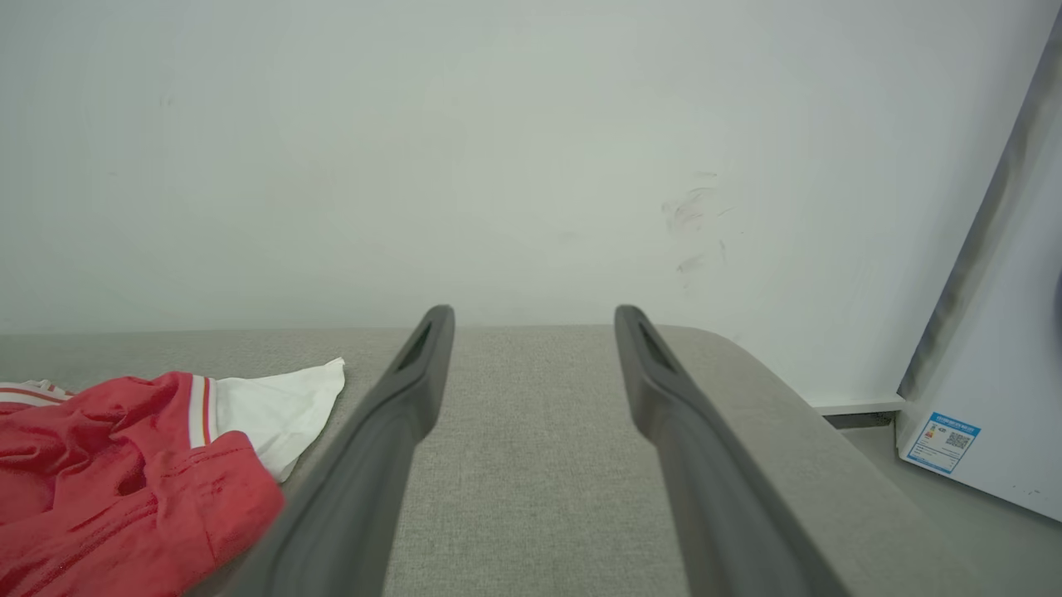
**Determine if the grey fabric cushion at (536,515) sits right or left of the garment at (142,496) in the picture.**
right

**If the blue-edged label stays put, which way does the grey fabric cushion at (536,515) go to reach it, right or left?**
right

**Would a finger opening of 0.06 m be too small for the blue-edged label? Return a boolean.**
True

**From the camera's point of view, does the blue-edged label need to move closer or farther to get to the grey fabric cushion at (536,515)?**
closer

